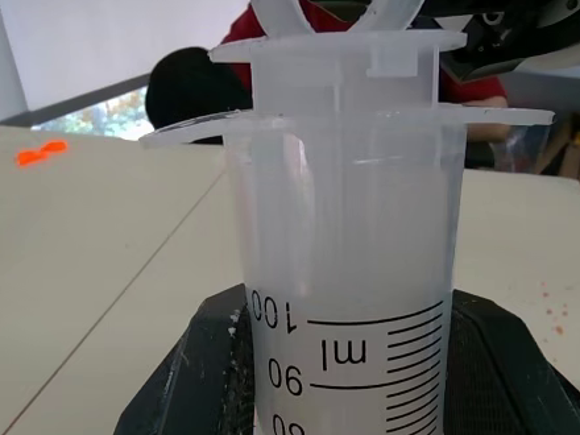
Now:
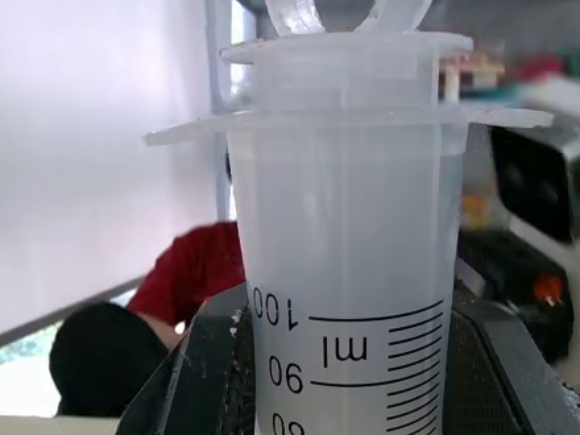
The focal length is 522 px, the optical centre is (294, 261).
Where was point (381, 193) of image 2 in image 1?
moved
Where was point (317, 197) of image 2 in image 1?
moved
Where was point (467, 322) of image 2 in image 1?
on the gripper
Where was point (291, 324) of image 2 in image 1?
moved
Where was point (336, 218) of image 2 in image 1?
moved
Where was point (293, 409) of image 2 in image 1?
moved
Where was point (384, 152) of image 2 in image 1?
moved
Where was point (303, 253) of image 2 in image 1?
moved
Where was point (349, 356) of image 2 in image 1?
moved
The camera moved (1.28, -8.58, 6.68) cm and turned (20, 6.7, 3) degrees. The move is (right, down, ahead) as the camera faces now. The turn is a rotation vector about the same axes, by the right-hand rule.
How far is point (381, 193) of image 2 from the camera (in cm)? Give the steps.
Match in image 1: it moved, so can't triangulate
Estimated depth ≈ 7.1 cm
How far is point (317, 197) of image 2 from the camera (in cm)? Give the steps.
Match in image 1: it moved, so can't triangulate
Estimated depth ≈ 7.2 cm
